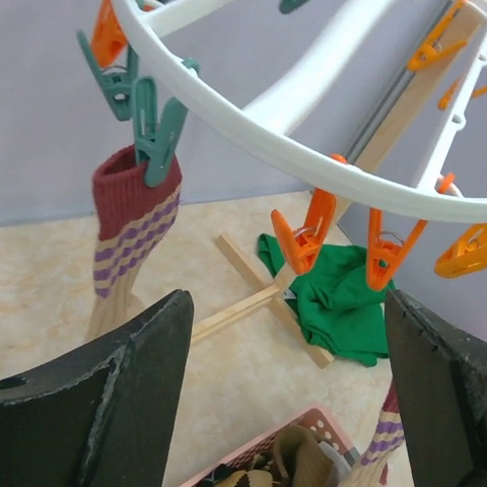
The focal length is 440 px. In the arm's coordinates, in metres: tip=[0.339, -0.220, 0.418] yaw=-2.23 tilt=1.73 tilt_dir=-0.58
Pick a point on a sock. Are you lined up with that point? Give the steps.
Sock: pixel (389, 443)
Going straight down, the gripper lands: below the image
Error right in the image ≈ 0.159 m
Error up in the image ≈ 0.053 m
Image right, in the arm's axes = (cos(yaw), sin(yaw)) = (cos(-2.23), sin(-2.23)) = (-0.612, -0.790)
Image up, in the arm's axes = (-sin(yaw), cos(yaw)) = (0.790, -0.612)
Move = error right × image right + error up × image up = 0.159 × (-0.612, -0.790) + 0.053 × (0.790, -0.612) = (-0.055, -0.158) m
Target = tip + move = (0.339, -0.220) + (-0.055, -0.158) = (0.284, -0.378) m
Length of the move = √((-0.055)² + (-0.158)²) = 0.167 m
Lined up (within 0.02 m)? 0.167 ≥ 0.02, so no
